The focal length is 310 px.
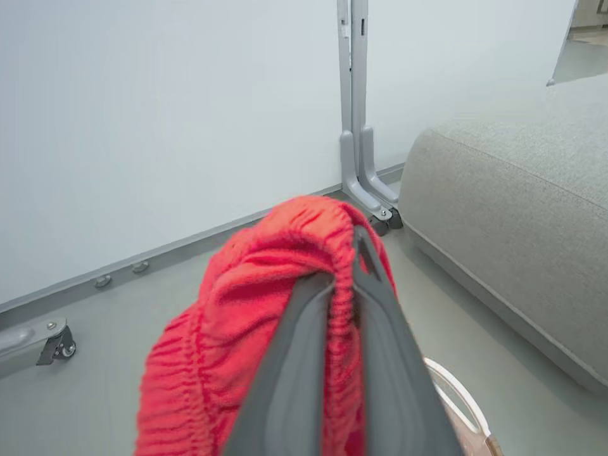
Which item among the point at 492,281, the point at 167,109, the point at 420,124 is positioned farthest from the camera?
the point at 420,124

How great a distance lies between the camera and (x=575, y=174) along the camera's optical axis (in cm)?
38.2

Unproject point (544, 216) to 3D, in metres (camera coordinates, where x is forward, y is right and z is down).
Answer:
(0.394, 0.332, -0.016)

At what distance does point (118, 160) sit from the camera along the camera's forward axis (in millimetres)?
628

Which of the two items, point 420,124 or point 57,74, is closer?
point 57,74

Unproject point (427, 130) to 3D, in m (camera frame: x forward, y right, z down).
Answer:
(0.591, 0.246, -0.193)

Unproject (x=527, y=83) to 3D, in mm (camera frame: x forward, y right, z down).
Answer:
(1053, 834, -541)

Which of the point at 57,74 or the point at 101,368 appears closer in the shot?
the point at 57,74

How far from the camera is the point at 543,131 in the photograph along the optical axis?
458 mm

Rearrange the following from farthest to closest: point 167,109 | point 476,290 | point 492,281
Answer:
point 167,109
point 476,290
point 492,281

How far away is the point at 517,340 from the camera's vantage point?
0.552 metres

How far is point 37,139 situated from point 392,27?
777 millimetres

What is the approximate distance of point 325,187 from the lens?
896 millimetres

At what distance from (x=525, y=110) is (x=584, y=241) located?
29.1cm

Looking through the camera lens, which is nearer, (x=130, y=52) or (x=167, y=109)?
(x=130, y=52)

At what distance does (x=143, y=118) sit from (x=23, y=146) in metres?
0.198

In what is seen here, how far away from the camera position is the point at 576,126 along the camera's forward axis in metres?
0.449

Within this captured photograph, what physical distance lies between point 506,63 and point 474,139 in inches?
28.16

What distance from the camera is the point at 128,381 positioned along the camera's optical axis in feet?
1.949

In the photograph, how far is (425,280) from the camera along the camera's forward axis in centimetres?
68.9

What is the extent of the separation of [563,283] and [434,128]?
347 mm

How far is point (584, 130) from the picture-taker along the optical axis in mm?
436

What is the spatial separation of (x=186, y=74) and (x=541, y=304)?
72.9 cm
